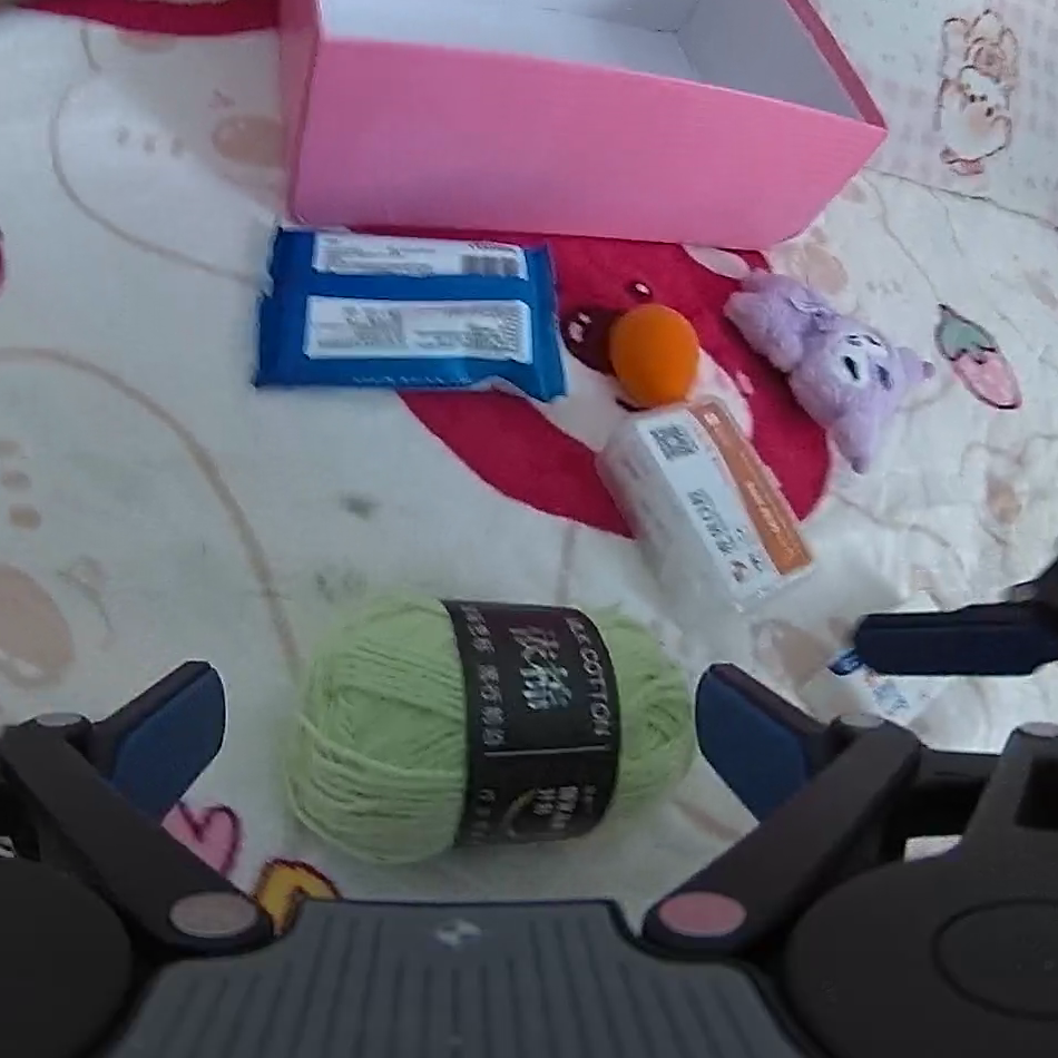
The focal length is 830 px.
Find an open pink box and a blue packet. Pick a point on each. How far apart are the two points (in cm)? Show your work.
Open pink box: pixel (556, 138), depth ≈ 33.2 cm
Blue packet: pixel (404, 315), depth ≈ 32.6 cm
Offset in the image plane ≈ 10.2 cm
Depth offset = 33.2 - 32.6 = 0.6 cm
Distance = √(offset in the image plane² + depth offset²) = √(10.2² + 0.6²) = 10.2 cm
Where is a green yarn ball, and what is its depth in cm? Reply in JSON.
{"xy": [489, 728], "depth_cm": 20.3}
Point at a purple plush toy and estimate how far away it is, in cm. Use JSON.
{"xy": [833, 349], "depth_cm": 37.1}
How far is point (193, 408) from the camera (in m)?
0.30
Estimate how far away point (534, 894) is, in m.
0.24
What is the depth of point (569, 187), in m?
0.36
